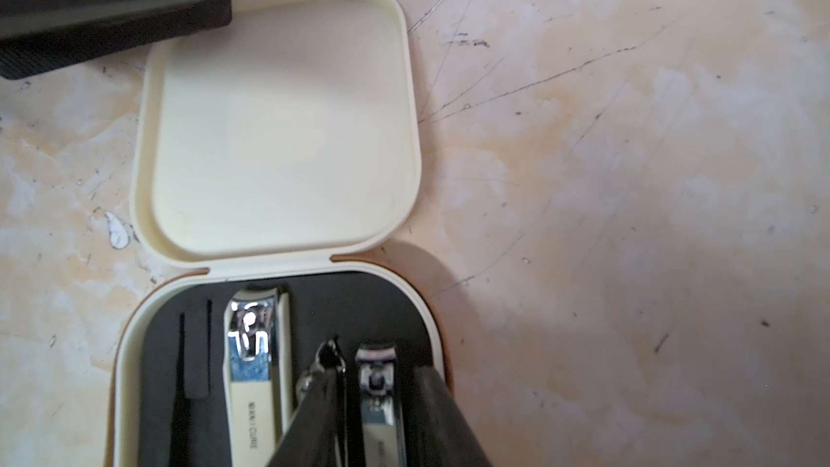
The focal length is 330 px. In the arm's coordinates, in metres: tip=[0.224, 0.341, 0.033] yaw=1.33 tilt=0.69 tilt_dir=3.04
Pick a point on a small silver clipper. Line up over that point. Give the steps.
Small silver clipper: pixel (380, 431)
Spot straight below the gripper: (373, 395)
Gap right in the picture ≈ 0.001 m
Gap up in the picture ≈ -0.010 m
Picture right, in the arm's axes = (cos(yaw), sin(yaw)) = (cos(1.33), sin(1.33)) = (0.238, 0.971)
Picture up, in the arm's axes = (-sin(yaw), cos(yaw)) = (-0.971, 0.238)
Move = gap right · picture right + gap up · picture up = 0.001 · (0.238, 0.971) + (-0.010) · (-0.971, 0.238) = (0.010, -0.001) m
New position = tip + move = (0.224, 0.341) + (0.010, -0.001) = (0.234, 0.340) m
Length of the move = √(0.010² + (-0.001)²) = 0.010 m
Lined up before the move (within 0.02 m)? 0.010 < 0.02, so yes
